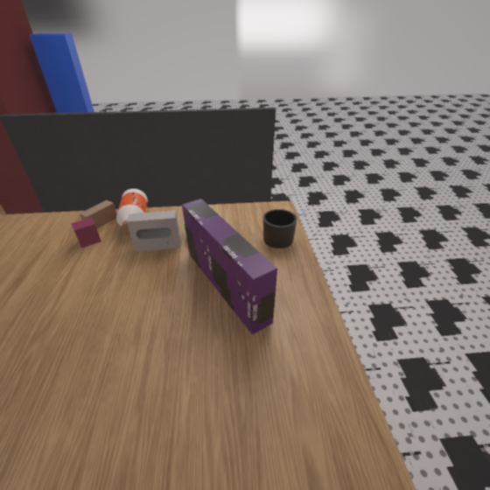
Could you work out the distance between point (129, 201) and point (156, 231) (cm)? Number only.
10.6
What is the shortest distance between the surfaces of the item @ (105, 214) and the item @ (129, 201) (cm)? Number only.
1.4
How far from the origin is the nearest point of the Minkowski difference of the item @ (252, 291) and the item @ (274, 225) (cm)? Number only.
10.7
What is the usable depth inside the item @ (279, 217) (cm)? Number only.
5.2
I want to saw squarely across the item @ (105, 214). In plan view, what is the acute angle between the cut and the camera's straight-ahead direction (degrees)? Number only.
58
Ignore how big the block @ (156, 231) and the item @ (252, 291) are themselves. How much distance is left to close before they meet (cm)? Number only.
3.1
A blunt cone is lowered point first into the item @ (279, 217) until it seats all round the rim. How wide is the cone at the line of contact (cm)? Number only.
6.0
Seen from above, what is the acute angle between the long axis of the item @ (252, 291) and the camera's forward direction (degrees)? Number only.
33
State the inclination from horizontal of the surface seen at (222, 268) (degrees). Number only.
90
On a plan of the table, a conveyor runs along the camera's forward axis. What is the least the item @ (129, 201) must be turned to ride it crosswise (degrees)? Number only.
79
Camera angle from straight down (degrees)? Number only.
53
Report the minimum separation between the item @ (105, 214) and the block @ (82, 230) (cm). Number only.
1.8
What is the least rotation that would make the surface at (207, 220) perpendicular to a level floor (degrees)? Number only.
90
